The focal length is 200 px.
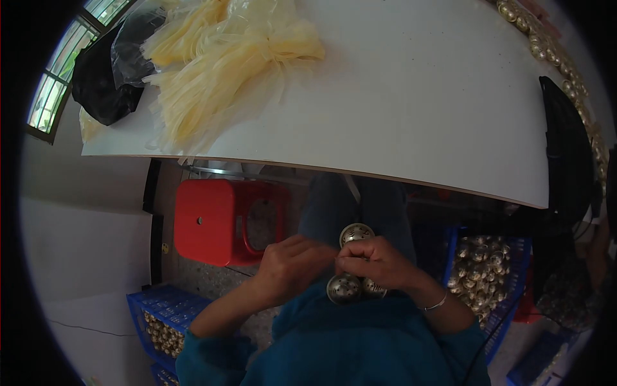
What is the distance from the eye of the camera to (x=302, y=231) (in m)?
0.387

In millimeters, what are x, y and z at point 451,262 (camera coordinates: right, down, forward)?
(384, 201, 474)

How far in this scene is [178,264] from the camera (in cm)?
101.2

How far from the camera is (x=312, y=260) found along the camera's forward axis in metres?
0.199

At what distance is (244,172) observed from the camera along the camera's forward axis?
0.999 meters

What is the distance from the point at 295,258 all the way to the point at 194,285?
48.89 inches

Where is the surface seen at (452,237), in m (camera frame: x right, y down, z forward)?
(0.382, 0.123, 0.479)

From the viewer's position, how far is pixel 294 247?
214mm

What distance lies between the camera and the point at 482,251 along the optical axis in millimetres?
458

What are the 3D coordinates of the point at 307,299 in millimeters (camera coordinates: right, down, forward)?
(-27, 192, 329)

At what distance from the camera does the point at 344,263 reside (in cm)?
21.4

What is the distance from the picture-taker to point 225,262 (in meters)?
0.534

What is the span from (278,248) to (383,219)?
0.762 feet

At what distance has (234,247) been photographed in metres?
0.535
